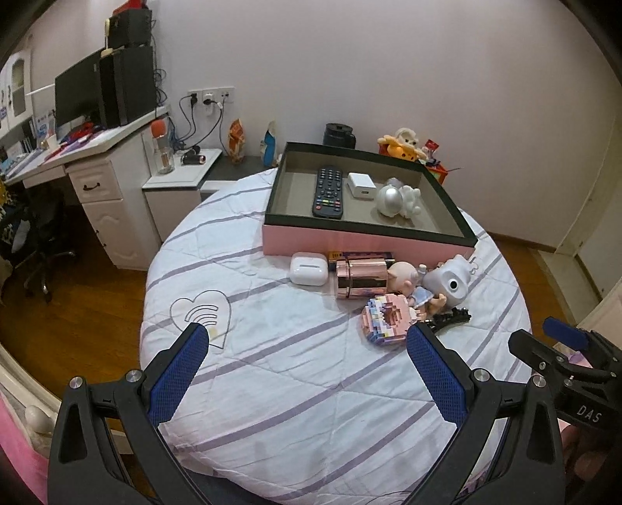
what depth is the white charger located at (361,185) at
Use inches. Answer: 15 inches
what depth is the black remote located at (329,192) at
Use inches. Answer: 14 inches
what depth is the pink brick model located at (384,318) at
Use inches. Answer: 9 inches
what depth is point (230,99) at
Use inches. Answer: 38 inches
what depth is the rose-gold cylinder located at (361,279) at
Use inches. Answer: 9 inches
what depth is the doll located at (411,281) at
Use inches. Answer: 10 inches
